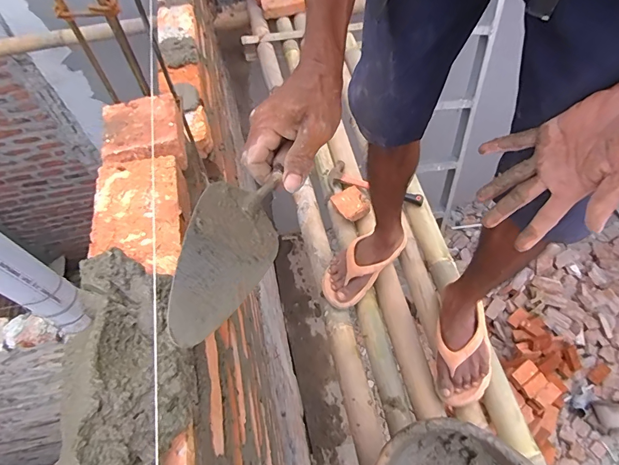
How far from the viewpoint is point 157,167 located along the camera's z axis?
388 millimetres

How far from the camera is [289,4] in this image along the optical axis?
144.4cm

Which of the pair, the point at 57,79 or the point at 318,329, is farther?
the point at 318,329

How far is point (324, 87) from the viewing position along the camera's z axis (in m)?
0.367

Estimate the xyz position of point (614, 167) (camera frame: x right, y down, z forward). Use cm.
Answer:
(29.2, -6.2, 36.1)

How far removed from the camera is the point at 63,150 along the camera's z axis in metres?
2.185

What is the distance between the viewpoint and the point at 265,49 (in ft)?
4.580

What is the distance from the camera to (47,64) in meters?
1.788

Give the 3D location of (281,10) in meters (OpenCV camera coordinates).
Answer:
(-0.102, -0.815, 1.449)

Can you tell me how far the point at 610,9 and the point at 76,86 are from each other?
213.4cm

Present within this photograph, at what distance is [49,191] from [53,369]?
1.682 meters

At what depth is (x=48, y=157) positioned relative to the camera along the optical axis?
2.226 m

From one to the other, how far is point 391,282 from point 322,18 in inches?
27.07

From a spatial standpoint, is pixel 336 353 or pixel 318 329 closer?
pixel 336 353

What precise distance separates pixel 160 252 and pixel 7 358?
1003 millimetres

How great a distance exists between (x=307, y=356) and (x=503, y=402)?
206.2 cm

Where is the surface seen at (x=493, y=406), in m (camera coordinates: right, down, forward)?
(0.382, 0.361, 0.773)

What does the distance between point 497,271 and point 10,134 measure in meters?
2.409

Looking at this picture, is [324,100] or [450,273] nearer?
[324,100]

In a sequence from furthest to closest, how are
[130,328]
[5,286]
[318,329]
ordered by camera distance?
[318,329], [5,286], [130,328]

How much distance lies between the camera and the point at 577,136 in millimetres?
392

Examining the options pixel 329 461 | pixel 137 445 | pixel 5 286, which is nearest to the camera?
pixel 137 445

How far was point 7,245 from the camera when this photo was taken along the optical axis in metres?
0.728
